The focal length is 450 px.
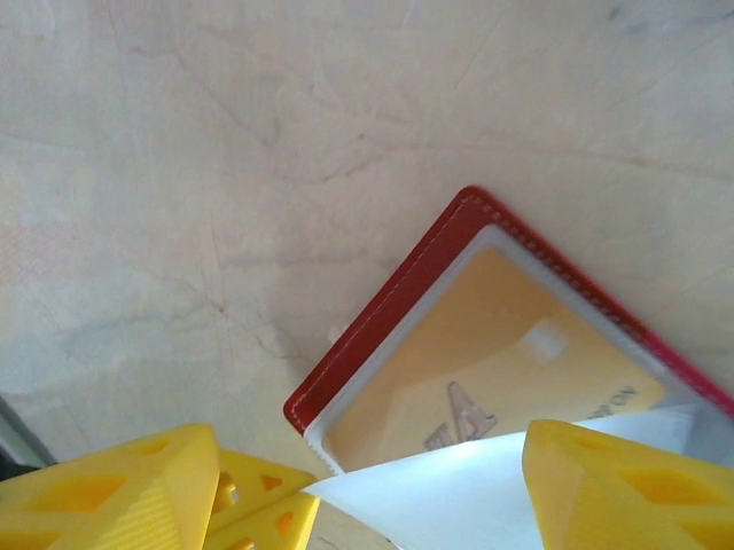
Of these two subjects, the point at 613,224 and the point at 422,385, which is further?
the point at 422,385

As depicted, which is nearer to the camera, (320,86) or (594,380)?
(594,380)

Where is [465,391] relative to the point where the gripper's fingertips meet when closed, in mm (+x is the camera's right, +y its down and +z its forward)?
(29, -1, 42)

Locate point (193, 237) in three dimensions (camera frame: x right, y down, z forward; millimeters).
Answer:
(-69, -16, 183)

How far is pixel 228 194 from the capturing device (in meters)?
0.171

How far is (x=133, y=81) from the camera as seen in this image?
0.619ft

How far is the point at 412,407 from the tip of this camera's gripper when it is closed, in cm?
5.3

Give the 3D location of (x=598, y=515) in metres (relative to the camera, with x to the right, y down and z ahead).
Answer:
(0.035, 0.035, 0.065)

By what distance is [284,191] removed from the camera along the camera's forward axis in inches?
6.24

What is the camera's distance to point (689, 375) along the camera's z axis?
0.108 metres

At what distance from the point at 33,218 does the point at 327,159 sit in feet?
0.614

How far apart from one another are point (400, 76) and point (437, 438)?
111 millimetres

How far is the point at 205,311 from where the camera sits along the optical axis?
0.185m

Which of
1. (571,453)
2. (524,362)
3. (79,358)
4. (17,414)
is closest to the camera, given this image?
(571,453)

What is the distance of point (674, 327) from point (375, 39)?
11.4 centimetres

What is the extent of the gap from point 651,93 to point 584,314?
55 mm

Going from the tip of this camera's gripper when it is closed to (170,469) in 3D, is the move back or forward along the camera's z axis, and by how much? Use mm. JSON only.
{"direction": "back", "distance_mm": 19}

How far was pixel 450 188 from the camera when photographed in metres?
0.131

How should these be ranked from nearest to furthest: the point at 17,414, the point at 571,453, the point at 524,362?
the point at 571,453, the point at 524,362, the point at 17,414

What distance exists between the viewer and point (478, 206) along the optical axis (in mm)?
127

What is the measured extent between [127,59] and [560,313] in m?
0.195

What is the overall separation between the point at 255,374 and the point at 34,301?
16.0 cm

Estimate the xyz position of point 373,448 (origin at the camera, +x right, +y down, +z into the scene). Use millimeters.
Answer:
(4, 58, 152)

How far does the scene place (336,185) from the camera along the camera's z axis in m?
0.149

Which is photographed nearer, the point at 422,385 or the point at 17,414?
the point at 422,385

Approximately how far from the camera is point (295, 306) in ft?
0.535

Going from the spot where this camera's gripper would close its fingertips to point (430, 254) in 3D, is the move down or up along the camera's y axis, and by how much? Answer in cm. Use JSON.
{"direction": "up", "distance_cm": 4.2}
